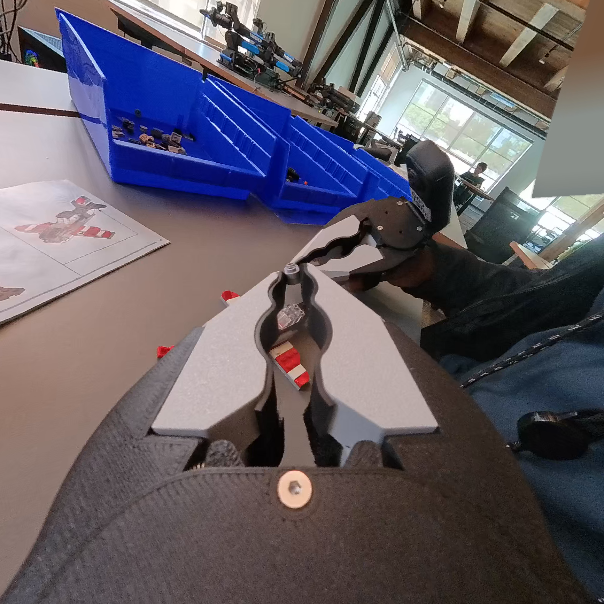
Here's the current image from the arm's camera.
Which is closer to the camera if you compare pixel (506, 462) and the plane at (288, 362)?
Pixel (506, 462)
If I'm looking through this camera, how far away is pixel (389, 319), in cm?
37.8 centimetres
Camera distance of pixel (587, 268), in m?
0.272 metres
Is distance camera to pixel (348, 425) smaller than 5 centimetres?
No
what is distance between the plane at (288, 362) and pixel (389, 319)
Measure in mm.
191 millimetres
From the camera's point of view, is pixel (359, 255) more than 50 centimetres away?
No
